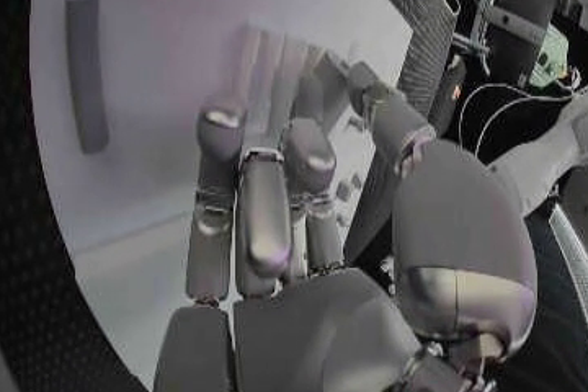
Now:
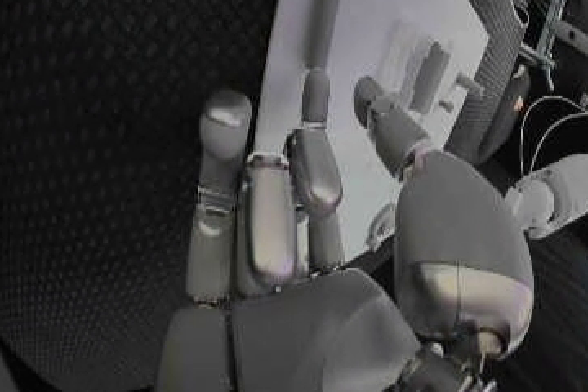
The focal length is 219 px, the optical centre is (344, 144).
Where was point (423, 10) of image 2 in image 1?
[298, 5]
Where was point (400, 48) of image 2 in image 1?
[264, 67]
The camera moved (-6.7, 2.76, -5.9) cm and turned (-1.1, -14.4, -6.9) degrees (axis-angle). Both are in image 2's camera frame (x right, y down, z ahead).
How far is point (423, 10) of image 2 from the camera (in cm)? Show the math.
Match in image 1: (298, 5)
Lens distortion: too large to triangulate
Depth: about 19.6 cm
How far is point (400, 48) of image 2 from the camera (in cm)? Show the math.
Match in image 1: (264, 67)
Lens distortion: too large to triangulate
Depth: about 20.0 cm
